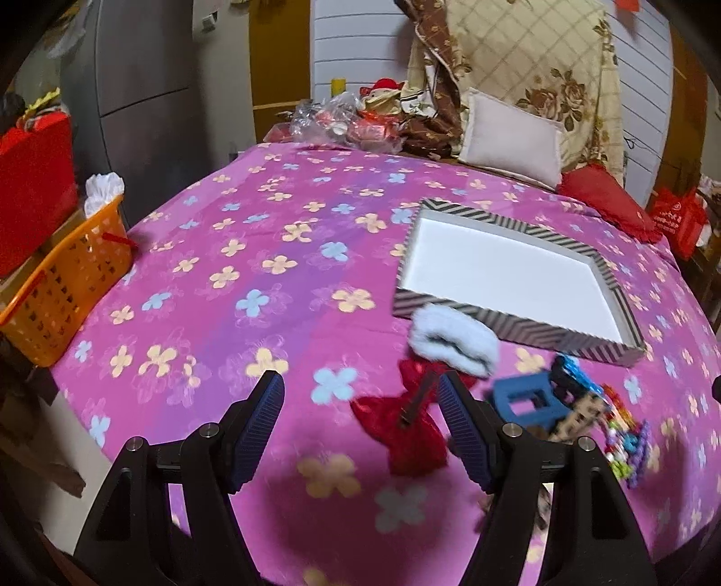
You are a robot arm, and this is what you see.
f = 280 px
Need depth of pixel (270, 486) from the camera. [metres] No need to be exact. It's roughly 0.16 m from the lens.
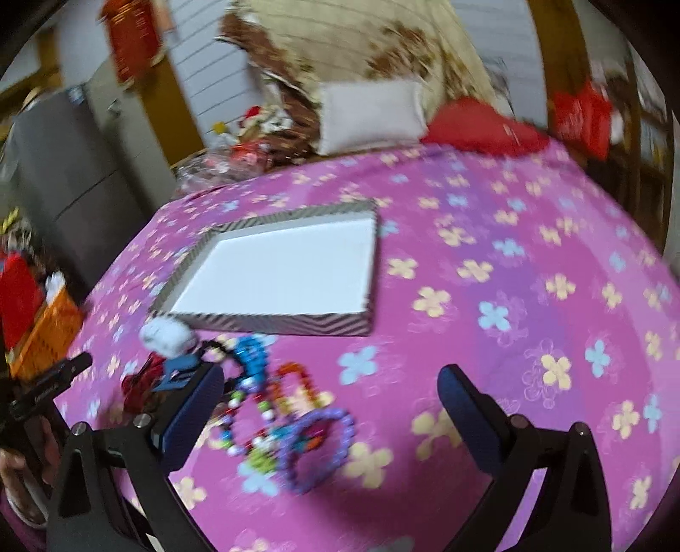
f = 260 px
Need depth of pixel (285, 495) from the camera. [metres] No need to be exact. It's roughly 0.16 m from the lens.
